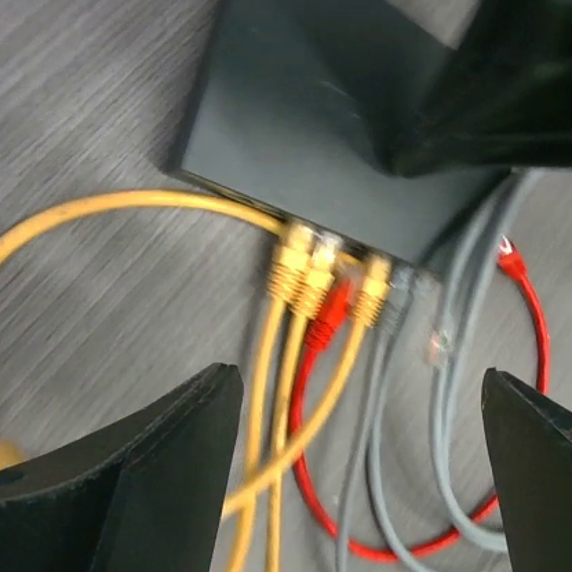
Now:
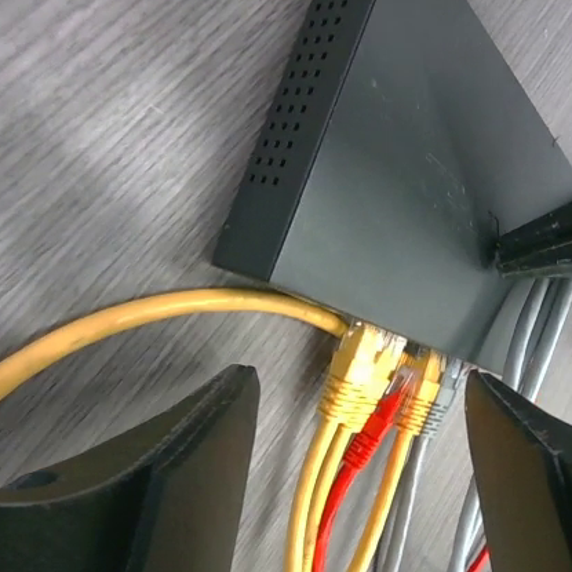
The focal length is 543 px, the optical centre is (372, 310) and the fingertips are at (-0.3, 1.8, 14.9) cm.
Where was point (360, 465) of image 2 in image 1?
[321, 347]
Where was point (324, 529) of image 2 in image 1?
[296, 400]
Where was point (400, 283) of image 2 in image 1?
[316, 185]
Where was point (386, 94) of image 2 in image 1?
[267, 36]
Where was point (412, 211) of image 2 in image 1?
[318, 131]
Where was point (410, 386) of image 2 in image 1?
[356, 282]
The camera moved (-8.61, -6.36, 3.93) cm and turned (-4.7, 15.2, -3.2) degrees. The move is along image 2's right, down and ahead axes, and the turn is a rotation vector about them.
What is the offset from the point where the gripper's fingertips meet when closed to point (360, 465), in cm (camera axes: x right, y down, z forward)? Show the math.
Same point in image 1: (321, 347)
Lens distortion: small
Corrected for the turn = (321, 347) rotated by (4.7, -15.2, 3.2) degrees = (168, 296)
Disparity in x = 168 - 360 = -192 px
Pixels from centre = 168 - 372 = -204 px
Depth = (focal length * move right - pixels from centre * move ahead) / disparity = (543 * (-8.61) - (-204) * 3.93) / (-192) = (-4675.23 - (-801.72)) / (-192) = -3873.51 / (-192) = 20.2 cm
Right of the camera = (x - centre x) * depth / focal length = (360 - 372) * 20.2 / 543 = -0.4 cm
Down from the camera = (y - centre y) * depth / focal length = (465 - 310) * 20.2 / 543 = 5.8 cm
Offset = (right, down, depth) - fingertips = (-0.4, 5.8, 20.2) - (-0.3, 1.8, 14.9) = (-0.1, 4.0, 5.3) cm
Between the fingers? no
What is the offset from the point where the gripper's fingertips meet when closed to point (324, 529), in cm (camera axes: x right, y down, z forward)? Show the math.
Same point in image 1: (296, 400)
Lens distortion: small
Corrected for the turn = (296, 400) rotated by (4.7, -15.2, 3.2) degrees = (137, 351)
Disparity in x = 137 - 324 = -187 px
Pixels from centre = 137 - 372 = -235 px
Depth = (focal length * move right - pixels from centre * move ahead) / disparity = (543 * (-8.61) - (-235) * 3.93) / (-187) = (-4675.23 - (-923.55)) / (-187) = -3751.68 / (-187) = 20.1 cm
Right of the camera = (x - centre x) * depth / focal length = (324 - 372) * 20.1 / 543 = -1.8 cm
Down from the camera = (y - centre y) * depth / focal length = (529 - 310) * 20.1 / 543 = 8.1 cm
Offset = (right, down, depth) - fingertips = (-1.8, 8.1, 20.1) - (-0.3, 1.8, 14.9) = (-1.5, 6.3, 5.2) cm
Between the fingers? no
